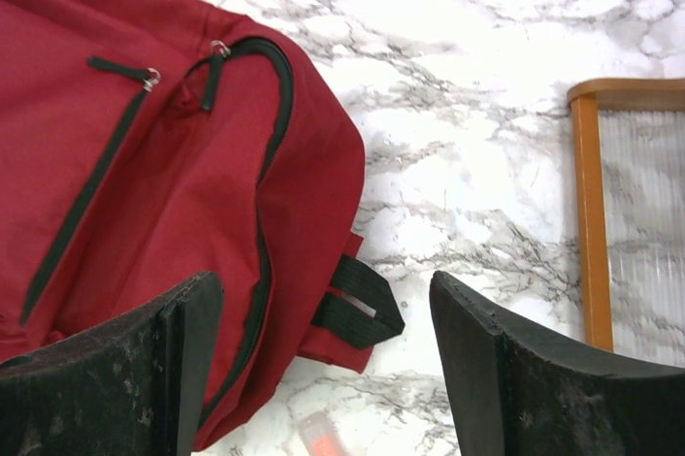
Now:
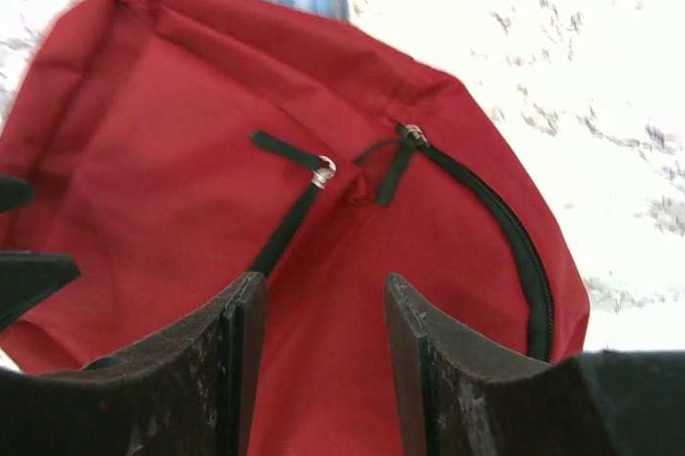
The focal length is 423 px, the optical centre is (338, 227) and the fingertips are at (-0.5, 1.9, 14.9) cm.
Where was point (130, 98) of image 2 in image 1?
out of view
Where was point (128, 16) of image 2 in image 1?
out of view
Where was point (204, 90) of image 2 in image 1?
[41, 37]
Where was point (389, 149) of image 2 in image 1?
[205, 67]
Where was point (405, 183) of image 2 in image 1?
[220, 88]
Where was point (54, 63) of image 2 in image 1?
out of view
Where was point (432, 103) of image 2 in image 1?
[233, 34]
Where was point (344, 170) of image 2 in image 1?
[169, 78]
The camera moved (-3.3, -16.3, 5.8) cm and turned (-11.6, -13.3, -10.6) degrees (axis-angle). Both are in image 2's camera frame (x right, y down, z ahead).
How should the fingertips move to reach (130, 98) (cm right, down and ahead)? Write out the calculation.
Same point in image 1: out of view, so can't triangulate
Depth by eye: about 27.5 cm
Right of the camera: about -13.7 cm
Down from the camera: about -8.5 cm
From the fingertips = (right, down, depth) - fingertips = (-13.7, -8.5, 27.5) - (-0.5, 1.9, 14.9) = (-13.2, -10.4, 12.6) cm
Between the fingers? no
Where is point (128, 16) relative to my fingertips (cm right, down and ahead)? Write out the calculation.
Same point in image 1: out of view, so can't triangulate
Depth by eye: about 26.2 cm
Right of the camera: about -13.2 cm
Down from the camera: about -13.3 cm
From the fingertips = (right, down, depth) - fingertips = (-13.2, -13.3, 26.2) - (-0.5, 1.9, 14.9) = (-12.7, -15.2, 11.3) cm
Between the fingers? no
